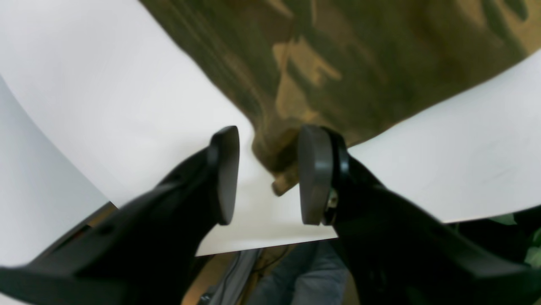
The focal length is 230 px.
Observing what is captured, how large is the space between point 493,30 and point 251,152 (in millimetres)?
130

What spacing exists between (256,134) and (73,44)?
175mm

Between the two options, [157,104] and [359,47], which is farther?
[157,104]

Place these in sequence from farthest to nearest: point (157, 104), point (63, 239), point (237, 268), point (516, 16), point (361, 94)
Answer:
point (237, 268) > point (63, 239) > point (157, 104) > point (361, 94) > point (516, 16)

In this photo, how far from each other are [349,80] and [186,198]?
90 millimetres

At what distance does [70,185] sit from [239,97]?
0.46 m

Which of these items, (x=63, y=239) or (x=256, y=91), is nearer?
(x=256, y=91)

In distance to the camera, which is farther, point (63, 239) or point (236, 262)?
point (236, 262)

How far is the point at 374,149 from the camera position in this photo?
0.13 meters

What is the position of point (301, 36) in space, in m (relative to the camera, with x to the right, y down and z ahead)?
(0.013, -0.057, 0.111)

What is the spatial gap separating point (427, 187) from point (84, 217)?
555mm

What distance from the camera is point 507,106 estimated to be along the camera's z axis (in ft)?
0.30

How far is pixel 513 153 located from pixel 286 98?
0.351 ft

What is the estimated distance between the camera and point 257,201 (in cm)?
19.2

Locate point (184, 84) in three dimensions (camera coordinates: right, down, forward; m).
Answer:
(-0.062, -0.048, 0.155)

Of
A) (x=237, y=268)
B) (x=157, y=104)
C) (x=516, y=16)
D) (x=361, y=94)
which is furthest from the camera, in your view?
(x=237, y=268)

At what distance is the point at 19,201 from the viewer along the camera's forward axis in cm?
36.5

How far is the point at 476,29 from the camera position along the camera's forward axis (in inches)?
3.23

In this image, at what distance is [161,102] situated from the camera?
175 millimetres

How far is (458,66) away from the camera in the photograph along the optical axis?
0.297 ft

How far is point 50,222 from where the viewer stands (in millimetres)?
400

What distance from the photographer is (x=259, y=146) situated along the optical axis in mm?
148

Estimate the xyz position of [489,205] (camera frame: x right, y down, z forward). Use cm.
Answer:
(11.1, 2.6, 11.7)
